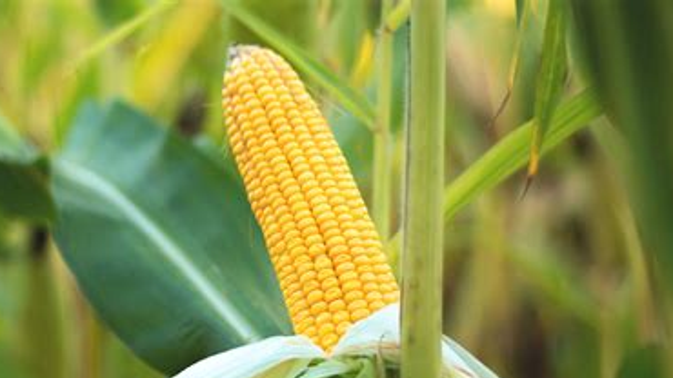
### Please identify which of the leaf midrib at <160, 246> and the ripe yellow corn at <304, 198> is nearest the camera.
ripe yellow corn

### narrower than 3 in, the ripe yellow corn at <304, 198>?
Yes.

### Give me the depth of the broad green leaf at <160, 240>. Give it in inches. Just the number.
45.0

